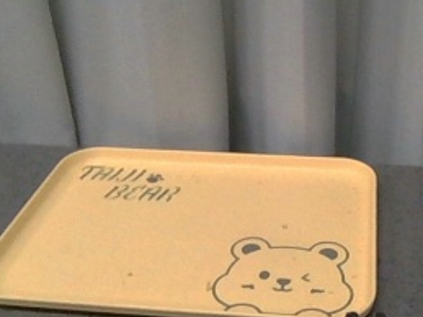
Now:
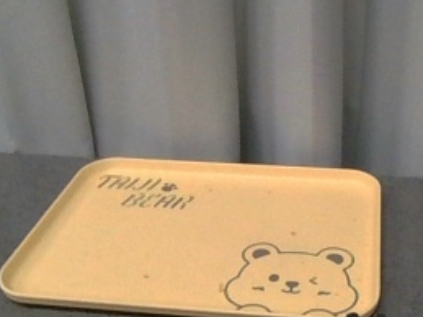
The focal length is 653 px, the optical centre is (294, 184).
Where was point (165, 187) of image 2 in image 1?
[150, 178]
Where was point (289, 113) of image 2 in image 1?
[280, 100]
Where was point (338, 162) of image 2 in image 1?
[332, 150]
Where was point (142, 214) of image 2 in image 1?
[126, 208]
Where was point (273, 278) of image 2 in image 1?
[264, 275]
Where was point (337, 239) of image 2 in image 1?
[330, 233]
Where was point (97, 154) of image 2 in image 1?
[79, 143]
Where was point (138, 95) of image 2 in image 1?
[121, 82]
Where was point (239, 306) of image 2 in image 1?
[227, 306]
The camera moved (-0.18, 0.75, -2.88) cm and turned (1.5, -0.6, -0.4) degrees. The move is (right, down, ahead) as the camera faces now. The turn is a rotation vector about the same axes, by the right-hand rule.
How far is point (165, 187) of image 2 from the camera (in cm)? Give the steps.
Same point in image 1: (150, 178)
Lens distortion: small
With the camera's turn undone = (150, 178) rotated by (-1.5, 0.6, 0.4) degrees = (157, 194)
Parallax in x = 157 − 165 = -8 px, too small to triangulate
Depth by eye ≈ 68.0 cm
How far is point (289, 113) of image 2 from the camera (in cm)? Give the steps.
Same point in image 1: (280, 100)
Lens distortion: small
With the camera's turn undone = (280, 100) rotated by (-1.5, 0.6, 0.4) degrees = (287, 117)
Parallax in y = 117 − 113 = 4 px, too small to triangulate
Depth by eye ≈ 69.2 cm
